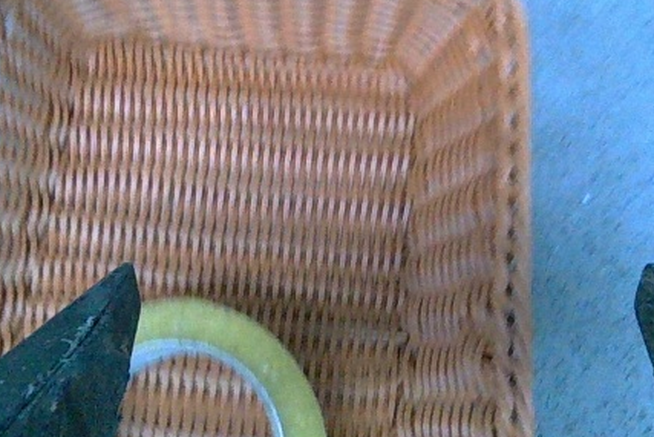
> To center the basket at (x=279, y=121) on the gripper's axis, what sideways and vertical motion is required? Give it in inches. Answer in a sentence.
It's 1.2 in to the left and 2.8 in down in the gripper's frame.
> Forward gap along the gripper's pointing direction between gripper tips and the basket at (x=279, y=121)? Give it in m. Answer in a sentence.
Moving straight along its axis, the tool tip reaches the level of the basket at (x=279, y=121) after 0.191 m.
